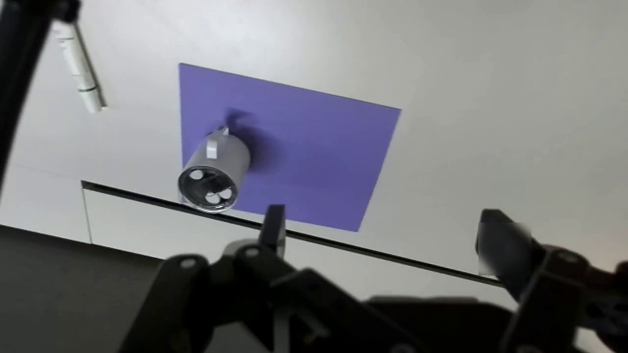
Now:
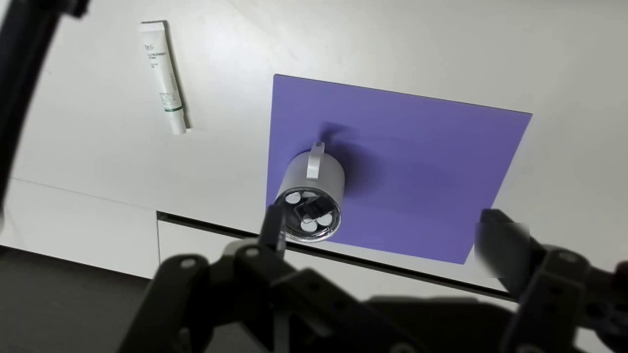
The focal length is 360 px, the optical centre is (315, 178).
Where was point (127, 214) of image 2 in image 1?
[51, 183]
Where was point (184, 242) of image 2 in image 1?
[111, 209]
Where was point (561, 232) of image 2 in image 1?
[431, 206]
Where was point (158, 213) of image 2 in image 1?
[83, 182]
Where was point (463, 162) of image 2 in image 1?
[349, 146]
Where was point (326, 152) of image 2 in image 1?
[231, 134]
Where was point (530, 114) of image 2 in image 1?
[399, 110]
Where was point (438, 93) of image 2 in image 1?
[324, 88]
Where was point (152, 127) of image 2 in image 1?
[68, 104]
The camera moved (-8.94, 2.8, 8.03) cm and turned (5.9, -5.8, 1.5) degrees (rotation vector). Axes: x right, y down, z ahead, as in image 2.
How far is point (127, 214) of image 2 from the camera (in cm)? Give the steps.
Match in image 1: (51, 183)
Lens distortion: small
Corrected for the turn = (51, 183) rotated by (-5.9, 5.8, -1.5) degrees = (102, 225)
Shift in x = 102 - 127 = -25 px
Pixels from centre = 102 - 315 = -213 px
Depth = (focal length * move right - pixels from centre * move ahead) / shift = (360 * (-8.94) - (-213) * 8.03) / (-25) = (-3218.4 - (-1710.39)) / (-25) = -1508.01 / (-25) = 60.3 cm
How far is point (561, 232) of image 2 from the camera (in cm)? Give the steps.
Match in image 1: (431, 206)
Lens distortion: small
Corrected for the turn = (431, 206) rotated by (-5.9, 5.8, -1.5) degrees = (476, 242)
Shift in x = 476 - 561 = -85 px
Pixels from centre = 476 - 315 = 161 px
Depth = (focal length * move right - pixels from centre * move ahead) / shift = (360 * (-8.94) - 161 * 8.03) / (-85) = (-3218.4 - 1292.83) / (-85) = -4511.23 / (-85) = 53.1 cm
